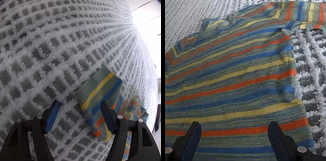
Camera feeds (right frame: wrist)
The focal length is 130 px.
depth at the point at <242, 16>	42 centimetres
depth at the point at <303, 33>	27 centimetres
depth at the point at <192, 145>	8 centimetres
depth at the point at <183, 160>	6 centimetres
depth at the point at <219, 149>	18 centimetres
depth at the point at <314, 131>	15 centimetres
